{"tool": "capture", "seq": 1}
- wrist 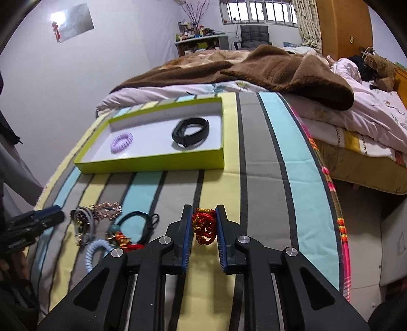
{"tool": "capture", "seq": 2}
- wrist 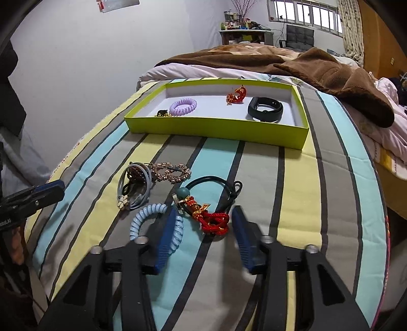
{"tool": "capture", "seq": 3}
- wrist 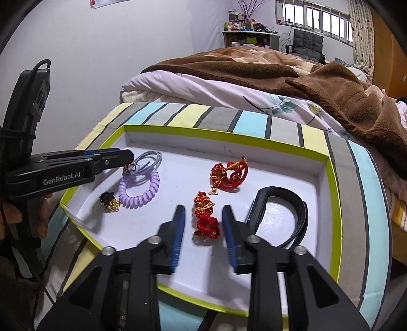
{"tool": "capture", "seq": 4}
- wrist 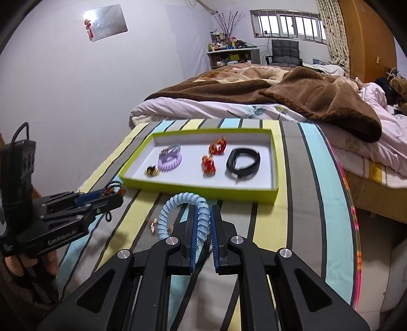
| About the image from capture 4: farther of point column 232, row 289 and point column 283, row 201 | Point column 283, row 201. |
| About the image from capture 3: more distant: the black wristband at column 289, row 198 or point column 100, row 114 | Point column 100, row 114. |
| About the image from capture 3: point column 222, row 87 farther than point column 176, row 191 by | 245 millimetres. |
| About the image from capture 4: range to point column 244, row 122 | 376 millimetres. |
